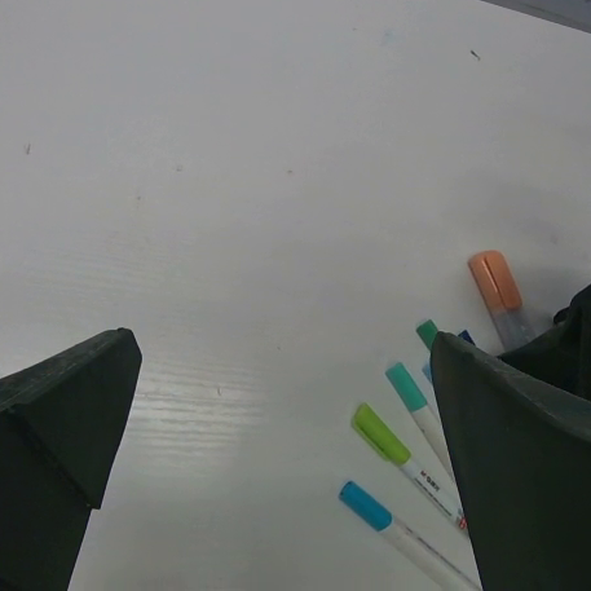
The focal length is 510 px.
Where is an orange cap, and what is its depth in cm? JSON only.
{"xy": [489, 267], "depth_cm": 36.0}
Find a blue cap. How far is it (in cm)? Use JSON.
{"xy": [353, 497], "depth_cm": 28.7}
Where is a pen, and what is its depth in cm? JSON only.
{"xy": [371, 428], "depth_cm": 30.2}
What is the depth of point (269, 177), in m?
0.349
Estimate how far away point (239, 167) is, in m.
0.345
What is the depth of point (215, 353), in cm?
29.9
